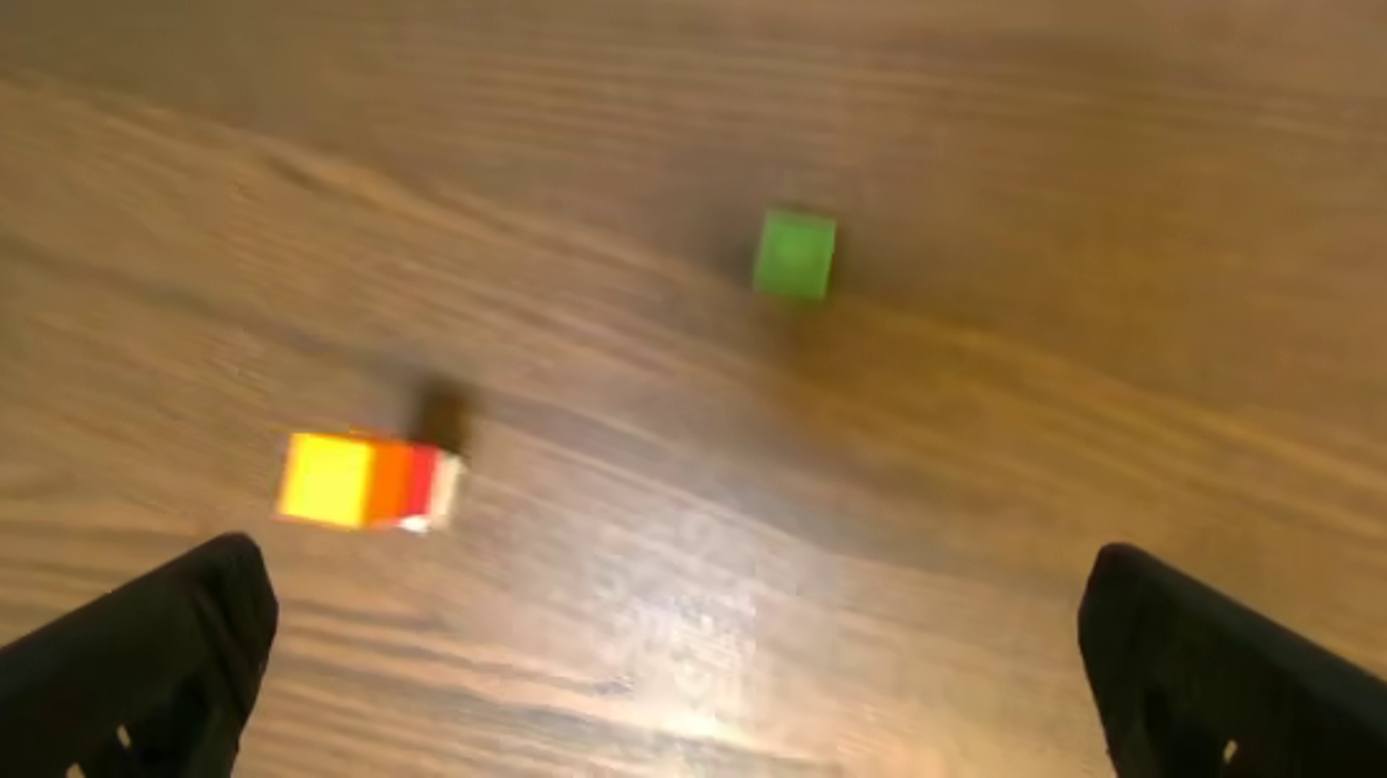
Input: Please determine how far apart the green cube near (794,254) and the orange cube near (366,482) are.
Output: 181 millimetres
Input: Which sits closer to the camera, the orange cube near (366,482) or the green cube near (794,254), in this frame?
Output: the orange cube
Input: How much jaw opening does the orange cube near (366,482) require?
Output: 30 millimetres
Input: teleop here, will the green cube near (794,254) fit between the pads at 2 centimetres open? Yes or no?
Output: no
